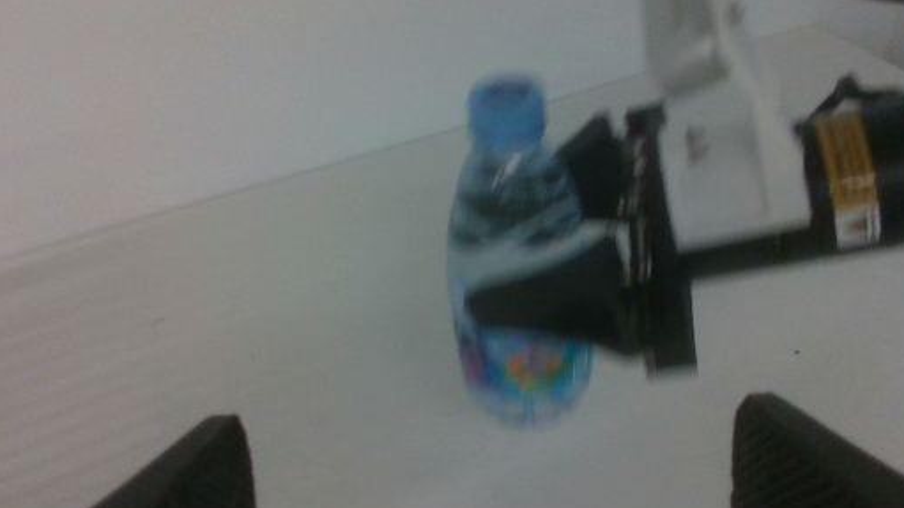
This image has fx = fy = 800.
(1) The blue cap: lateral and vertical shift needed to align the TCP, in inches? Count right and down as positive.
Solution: 0.3, -0.6
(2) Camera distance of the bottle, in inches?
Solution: 13.1
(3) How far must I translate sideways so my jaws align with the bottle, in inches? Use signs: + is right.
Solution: 0.5
